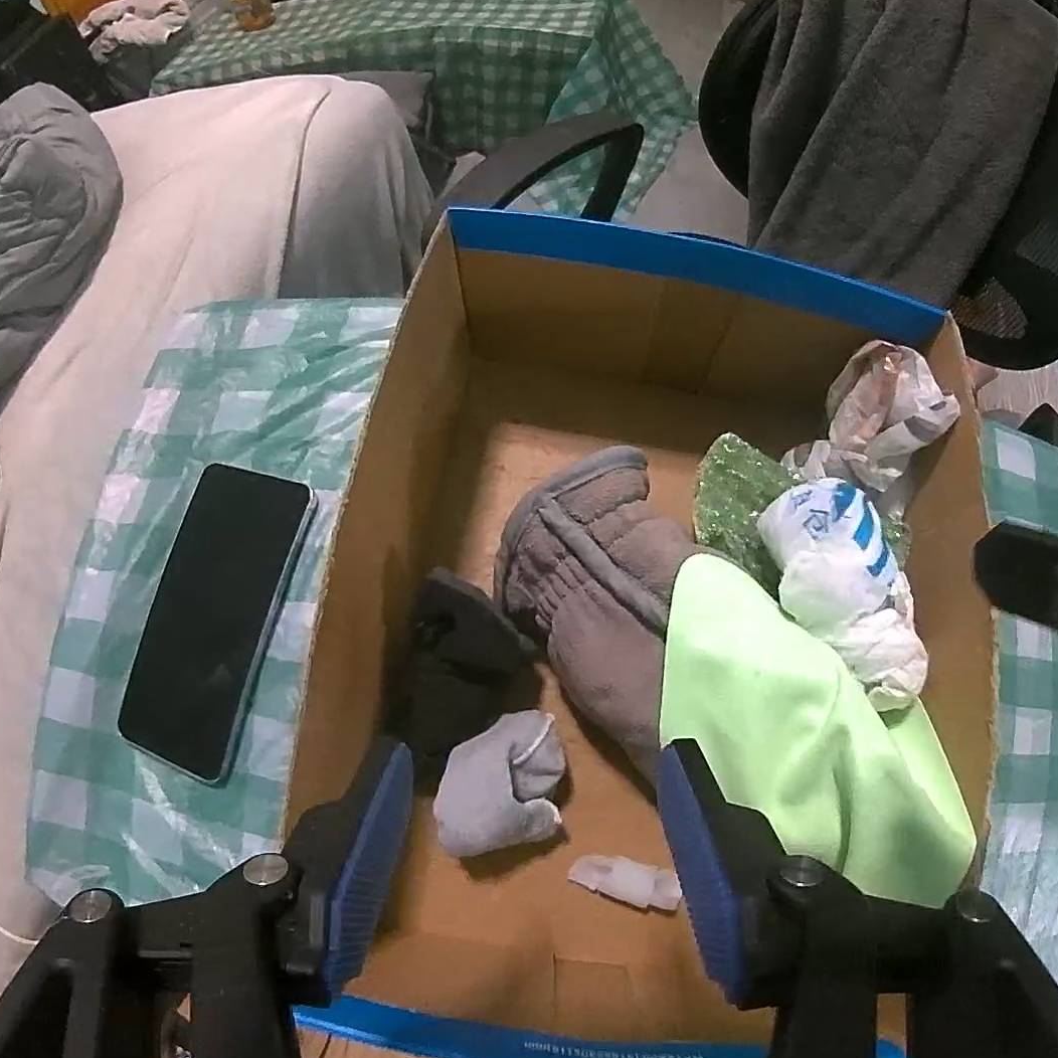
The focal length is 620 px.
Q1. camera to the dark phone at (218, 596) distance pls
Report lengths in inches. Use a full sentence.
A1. Seen from the camera, the dark phone at (218, 596) lies at a depth of 11.4 in.

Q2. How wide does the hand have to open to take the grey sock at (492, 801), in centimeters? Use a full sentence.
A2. The estimated width of the grey sock at (492, 801) is 5.4 cm.

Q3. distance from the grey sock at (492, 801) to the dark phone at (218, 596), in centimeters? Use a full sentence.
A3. The straight-line distance between the grey sock at (492, 801) and the dark phone at (218, 596) is 17.6 cm.

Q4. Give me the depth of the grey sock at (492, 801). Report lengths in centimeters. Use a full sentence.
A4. The grey sock at (492, 801) has a depth from the camera of 22.5 cm.

